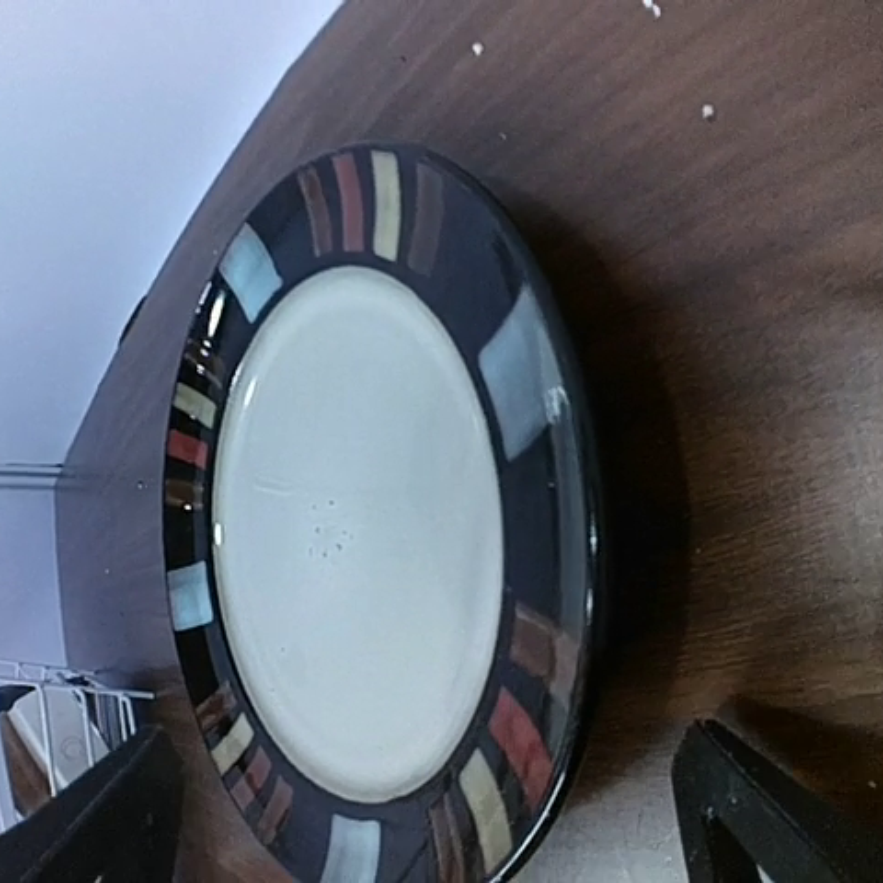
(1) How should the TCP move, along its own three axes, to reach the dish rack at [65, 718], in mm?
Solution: Move 225 millimetres left, 204 millimetres down and 161 millimetres forward.
